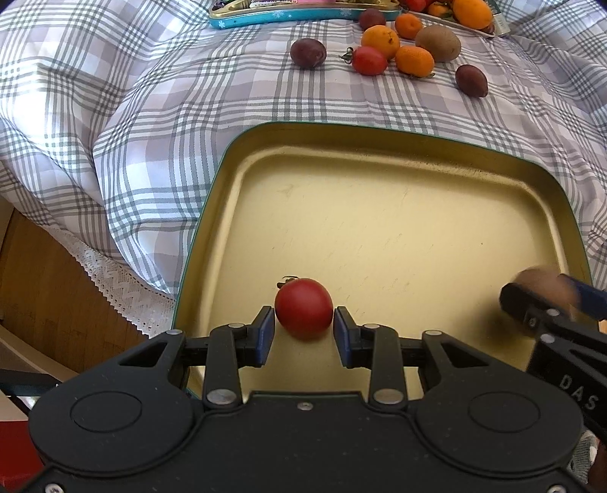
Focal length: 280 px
How much distance separates the camera from point <312, 363> in mm?
175
How much distance separates the camera from point <359, 226> in mm?
210
How much distance separates the camera from point <533, 308> in mm?
116
